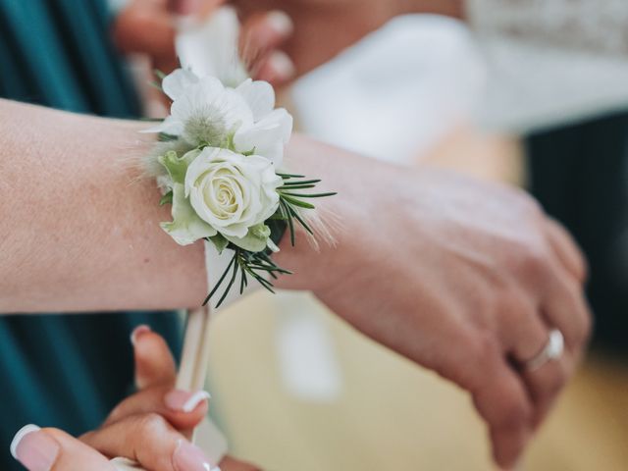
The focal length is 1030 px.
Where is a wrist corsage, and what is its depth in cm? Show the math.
Pixel: (229, 175)
Edges: (193, 73), (266, 288)
Apparent size = √((266 - 193)² + (288 - 73)²) = 227 px
Physical size ≈ 8.6 cm
Distance from the camera = focal length · physical size / apparent size = 1030 · 8.6 / 227 = 39.0 cm
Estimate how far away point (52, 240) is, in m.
0.404
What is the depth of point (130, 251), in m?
0.420
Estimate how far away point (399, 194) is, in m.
0.480
